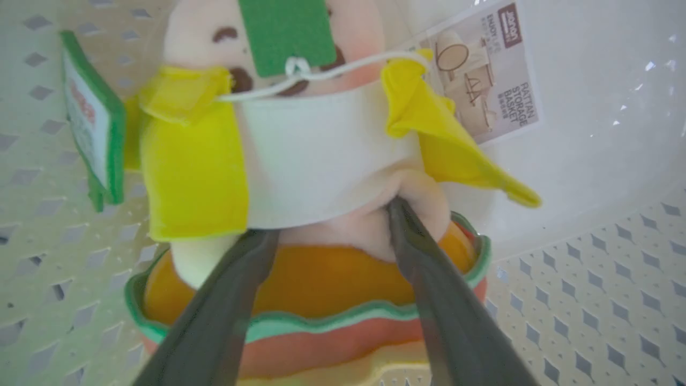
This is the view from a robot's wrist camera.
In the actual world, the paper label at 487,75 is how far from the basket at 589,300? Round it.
5 in
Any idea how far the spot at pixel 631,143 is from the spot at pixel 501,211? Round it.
3 in
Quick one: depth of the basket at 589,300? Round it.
5 in
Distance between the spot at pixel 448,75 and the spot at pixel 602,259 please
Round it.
5 in
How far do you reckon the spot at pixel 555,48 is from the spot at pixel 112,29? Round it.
7 in
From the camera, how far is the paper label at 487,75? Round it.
5 in
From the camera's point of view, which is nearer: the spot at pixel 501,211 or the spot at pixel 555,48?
the spot at pixel 555,48
